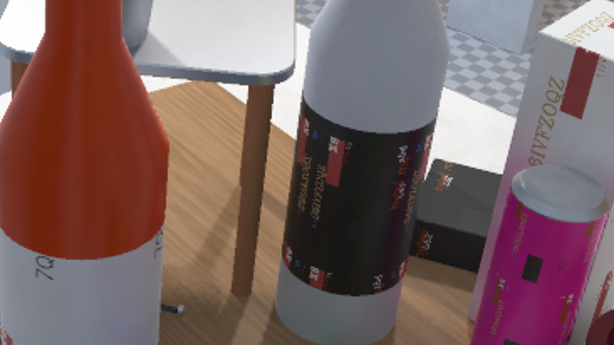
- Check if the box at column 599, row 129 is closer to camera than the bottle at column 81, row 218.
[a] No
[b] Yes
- a
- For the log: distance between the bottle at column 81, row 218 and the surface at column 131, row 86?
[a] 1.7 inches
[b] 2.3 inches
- b
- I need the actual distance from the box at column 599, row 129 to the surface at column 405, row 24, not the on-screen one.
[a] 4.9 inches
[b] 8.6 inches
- a
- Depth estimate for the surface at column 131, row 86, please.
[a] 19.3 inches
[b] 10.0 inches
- a
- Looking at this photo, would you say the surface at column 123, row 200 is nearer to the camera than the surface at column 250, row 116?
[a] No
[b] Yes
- b
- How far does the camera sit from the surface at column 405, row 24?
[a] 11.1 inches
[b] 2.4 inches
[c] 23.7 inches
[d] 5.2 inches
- c
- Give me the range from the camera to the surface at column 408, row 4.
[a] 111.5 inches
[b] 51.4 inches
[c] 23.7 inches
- c
